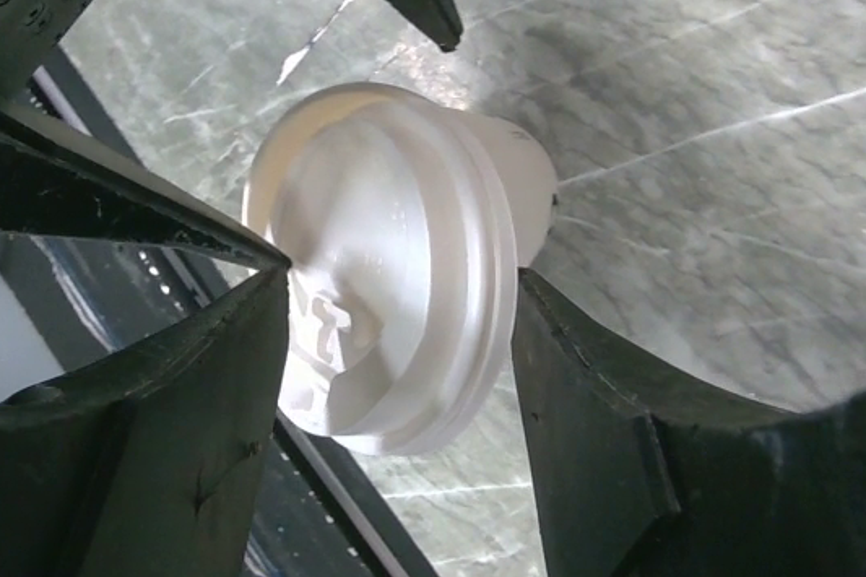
Tell me the along-axis distance from the gripper's tips to the white sip lid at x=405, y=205. (in inches) Format: JSON
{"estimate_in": 0.3}
